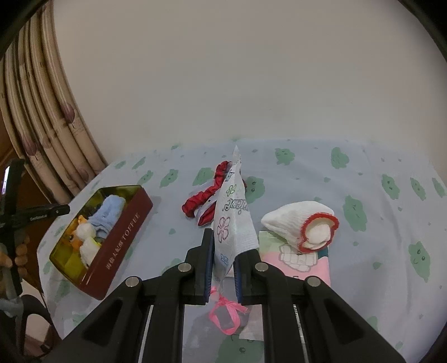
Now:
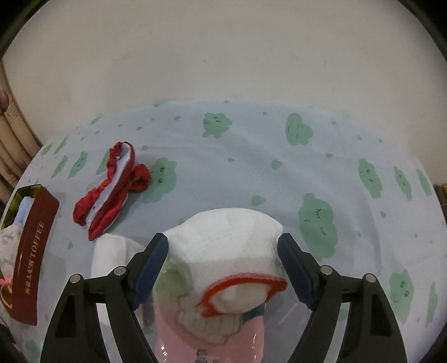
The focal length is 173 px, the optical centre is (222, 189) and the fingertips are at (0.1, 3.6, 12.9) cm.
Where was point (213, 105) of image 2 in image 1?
[278, 142]
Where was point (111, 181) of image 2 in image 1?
[220, 186]
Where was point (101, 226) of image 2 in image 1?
[212, 215]
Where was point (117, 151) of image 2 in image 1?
[224, 167]
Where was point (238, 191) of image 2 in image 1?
[305, 195]
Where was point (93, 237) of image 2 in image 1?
[203, 223]
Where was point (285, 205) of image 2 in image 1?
[334, 202]
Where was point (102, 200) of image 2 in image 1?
[217, 196]
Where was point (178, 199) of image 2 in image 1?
[268, 200]
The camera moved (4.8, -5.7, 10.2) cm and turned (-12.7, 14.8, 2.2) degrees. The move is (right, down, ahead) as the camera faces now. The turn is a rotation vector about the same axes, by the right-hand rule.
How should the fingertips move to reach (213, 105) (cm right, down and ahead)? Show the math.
In image 1: (278, 142)
Lens distortion: too large to triangulate
Depth ≈ 28.4 cm
Right of the camera ≈ -1.6 cm
Down from the camera ≈ -15.3 cm
From the fingertips = (right, down, depth) - fingertips = (-1.6, -15.3, 28.4) - (0.1, 3.6, 12.9) = (-1.7, -18.9, 15.5) cm
Is that point where the fingertips would close? no
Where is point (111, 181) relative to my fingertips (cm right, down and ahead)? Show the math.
In image 1: (220, 186)
Lens distortion: too large to triangulate
Depth ≈ 16.7 cm
Right of the camera ≈ -12.7 cm
Down from the camera ≈ -1.0 cm
From the fingertips = (right, down, depth) - fingertips = (-12.7, -1.0, 16.7) - (0.1, 3.6, 12.9) = (-12.8, -4.6, 3.8) cm
Is that point where the fingertips would close? no
